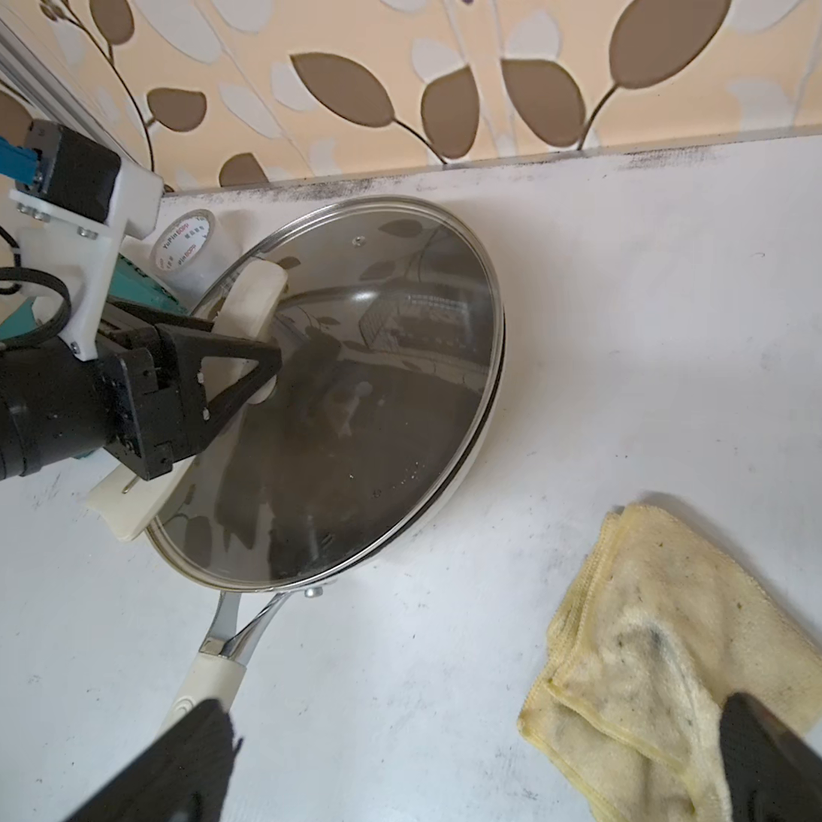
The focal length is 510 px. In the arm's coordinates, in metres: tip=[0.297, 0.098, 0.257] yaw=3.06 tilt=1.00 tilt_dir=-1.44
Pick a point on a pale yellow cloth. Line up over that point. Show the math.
Pale yellow cloth: at (670, 633)
Spot straight below the gripper: (588, 737)
Error right in the image: about 0.051 m
Error up in the image: about 0.047 m
Image right, in the arm's axes = (cos(yaw), sin(yaw)) = (cos(3.06), sin(3.06)) = (-0.997, 0.082)
Image up, in the arm's axes = (-sin(yaw), cos(yaw)) = (-0.082, -0.997)
Move = error right * image right + error up * image up = 0.051 * (-0.997, 0.082) + 0.047 * (-0.082, -0.997) = (-0.055, -0.043) m
New position = tip + move = (0.297, 0.098) + (-0.055, -0.043) = (0.242, 0.055) m
Distance to move = sqrt((-0.055)^2 + (-0.043)^2) = 0.070 m
Lined up to begin with (within 0.02 m)? 0.070 >= 0.02, so no
